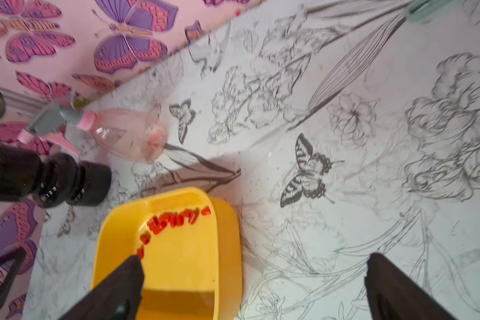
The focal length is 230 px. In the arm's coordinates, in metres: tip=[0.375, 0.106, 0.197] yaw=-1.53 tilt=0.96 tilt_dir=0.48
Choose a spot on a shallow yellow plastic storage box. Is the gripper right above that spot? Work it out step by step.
Shallow yellow plastic storage box: at (192, 260)
Going straight down, the gripper lands at: (349, 247)
Error right in the image ≈ -0.223 m
Error up in the image ≈ -0.023 m
Image right, in the arm's axes = (cos(yaw), sin(yaw)) = (cos(-1.53), sin(-1.53)) = (0.041, -0.999)
Image up, in the arm's axes = (-sin(yaw), cos(yaw)) = (0.999, 0.041)
Move = error right · image right + error up · image up = -0.223 · (0.041, -0.999) + (-0.023) · (0.999, 0.041) = (-0.032, 0.222) m
Goal = tip + move = (0.375, 0.106) + (-0.032, 0.222) = (0.343, 0.328) m
Length of the move = √((-0.032)² + 0.222²) = 0.224 m
Lined up (within 0.02 m)? 0.224 ≥ 0.02, so no
